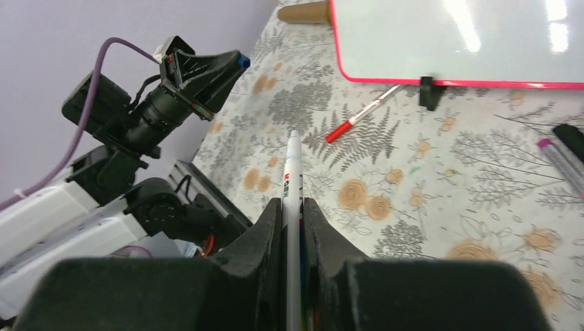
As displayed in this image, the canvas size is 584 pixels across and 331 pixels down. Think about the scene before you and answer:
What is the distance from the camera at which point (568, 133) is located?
230mm

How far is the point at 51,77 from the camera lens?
0.59 metres

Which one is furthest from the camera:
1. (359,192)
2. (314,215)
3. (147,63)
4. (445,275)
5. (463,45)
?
(147,63)

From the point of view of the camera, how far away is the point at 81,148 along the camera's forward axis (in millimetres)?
657

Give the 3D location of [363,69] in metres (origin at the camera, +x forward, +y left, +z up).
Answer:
(0.381, -0.088, 0.127)

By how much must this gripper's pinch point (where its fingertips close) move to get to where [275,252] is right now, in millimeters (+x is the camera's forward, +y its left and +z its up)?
(-68, 4, -4)

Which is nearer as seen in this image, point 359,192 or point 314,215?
point 314,215

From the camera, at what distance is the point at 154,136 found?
1.338ft

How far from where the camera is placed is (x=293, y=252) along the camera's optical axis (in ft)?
0.33

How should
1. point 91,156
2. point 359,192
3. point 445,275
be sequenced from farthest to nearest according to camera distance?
point 91,156 → point 359,192 → point 445,275

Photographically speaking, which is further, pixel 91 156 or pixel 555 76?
pixel 91 156

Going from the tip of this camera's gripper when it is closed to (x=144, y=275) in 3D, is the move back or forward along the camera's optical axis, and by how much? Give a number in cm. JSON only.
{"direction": "back", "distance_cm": 11.9}

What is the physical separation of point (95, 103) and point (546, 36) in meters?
0.46

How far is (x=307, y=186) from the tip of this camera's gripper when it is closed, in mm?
272

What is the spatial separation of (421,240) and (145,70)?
67.8 centimetres

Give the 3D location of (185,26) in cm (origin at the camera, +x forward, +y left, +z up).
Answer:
(69.9, 25.8, 33.6)

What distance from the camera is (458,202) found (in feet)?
0.91

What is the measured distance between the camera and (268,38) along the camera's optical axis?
2.235 ft

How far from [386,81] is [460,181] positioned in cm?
15.0

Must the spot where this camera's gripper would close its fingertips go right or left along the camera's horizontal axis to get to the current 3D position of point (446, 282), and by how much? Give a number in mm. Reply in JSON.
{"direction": "right", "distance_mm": 16}

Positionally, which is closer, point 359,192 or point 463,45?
point 463,45

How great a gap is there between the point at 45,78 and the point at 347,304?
0.77m

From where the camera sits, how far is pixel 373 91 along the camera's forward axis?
39.8 cm

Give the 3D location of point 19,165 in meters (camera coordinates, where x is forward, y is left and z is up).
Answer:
(0.605, 0.565, 0.008)

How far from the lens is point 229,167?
586 millimetres

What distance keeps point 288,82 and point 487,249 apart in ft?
1.38

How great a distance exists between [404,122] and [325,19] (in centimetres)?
25.1
